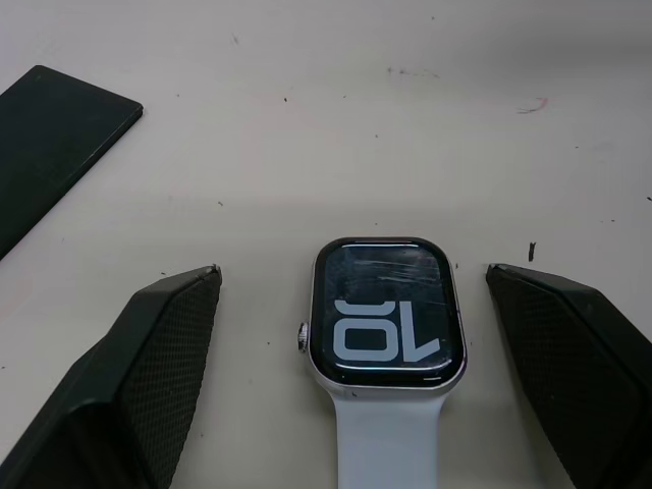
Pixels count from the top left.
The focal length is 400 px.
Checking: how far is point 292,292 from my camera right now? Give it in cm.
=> The camera is 10.9 centimetres from point 292,292.
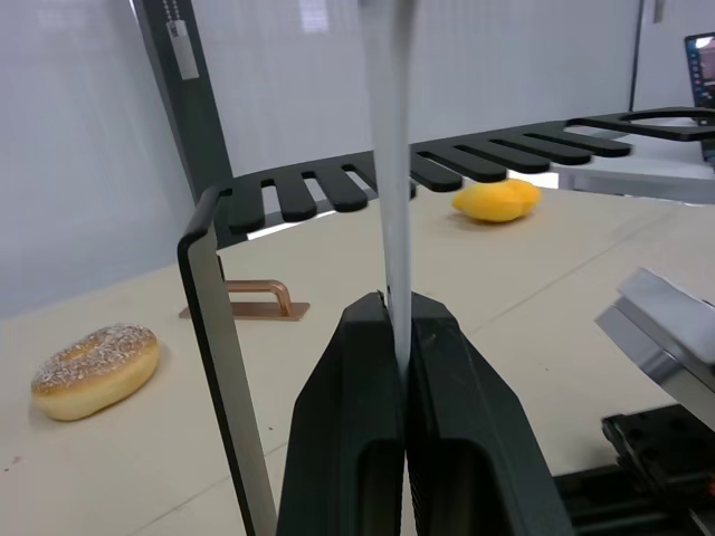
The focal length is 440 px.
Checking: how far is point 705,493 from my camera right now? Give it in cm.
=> The camera is 17.4 centimetres from point 705,493.
